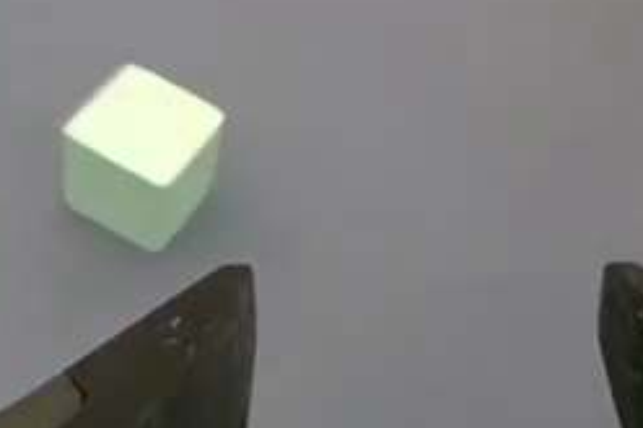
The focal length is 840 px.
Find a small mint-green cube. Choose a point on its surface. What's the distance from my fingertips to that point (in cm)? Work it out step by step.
Where the fingertips would meet: pixel (427, 313), depth ≈ 11.0 cm
Small mint-green cube: pixel (143, 133), depth ≈ 20.4 cm
Ahead = object depth - fingertip depth = 20.4 - 11.0 = 9.4 cm
Right of the fingertips ≈ -6.0 cm
Down from the fingertips ≈ -2.7 cm
Total distance = sqrt(ahead^2 + right^2 + down^2) = sqrt(9.4^2 + (-6.0)^2 + (-2.7)^2) = 11.5 cm
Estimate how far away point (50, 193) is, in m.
0.220
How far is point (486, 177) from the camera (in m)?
0.261
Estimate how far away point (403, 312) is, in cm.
22.3
